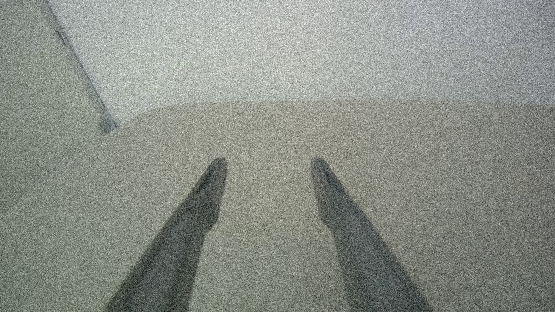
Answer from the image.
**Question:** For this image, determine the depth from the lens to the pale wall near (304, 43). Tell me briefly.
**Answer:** Looks like 50.4 cm.

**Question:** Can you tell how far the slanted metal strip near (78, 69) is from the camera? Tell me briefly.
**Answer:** It's about 63.4 cm away.

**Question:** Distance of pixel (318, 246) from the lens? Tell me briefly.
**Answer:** About 15.8 cm.

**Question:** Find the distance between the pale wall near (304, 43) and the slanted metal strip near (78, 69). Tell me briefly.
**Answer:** roughly 69.8 cm

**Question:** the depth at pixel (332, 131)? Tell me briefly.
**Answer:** 28.3 cm or so.

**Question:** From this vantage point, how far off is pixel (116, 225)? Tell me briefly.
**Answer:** About 19.5 cm.

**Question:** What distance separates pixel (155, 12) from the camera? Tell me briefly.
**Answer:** That's 51.8 cm.

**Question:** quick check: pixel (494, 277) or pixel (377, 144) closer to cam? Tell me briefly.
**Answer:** It looks like pixel (494, 277) is nearer.

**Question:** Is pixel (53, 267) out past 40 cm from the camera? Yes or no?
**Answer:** no

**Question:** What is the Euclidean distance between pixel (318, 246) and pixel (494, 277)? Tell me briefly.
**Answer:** Estimated: 11.6 cm.

